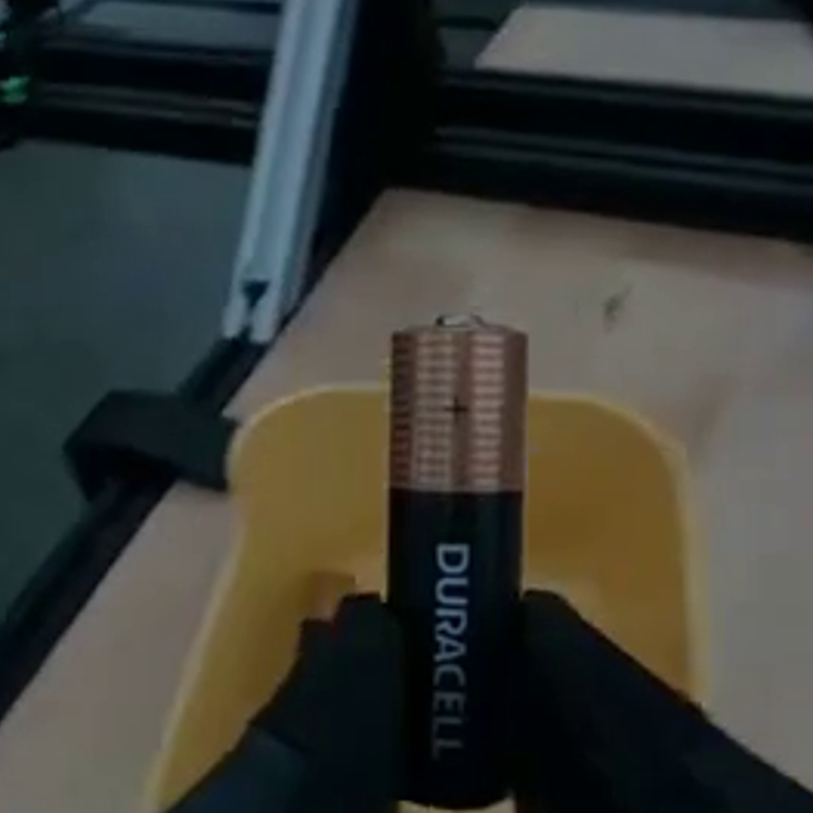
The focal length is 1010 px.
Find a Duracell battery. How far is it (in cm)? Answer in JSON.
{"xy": [459, 360], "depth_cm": 10.0}
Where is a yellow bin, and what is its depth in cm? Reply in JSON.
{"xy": [610, 530], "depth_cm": 24.8}
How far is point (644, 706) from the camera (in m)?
0.08
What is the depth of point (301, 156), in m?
0.35
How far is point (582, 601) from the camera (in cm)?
25.6
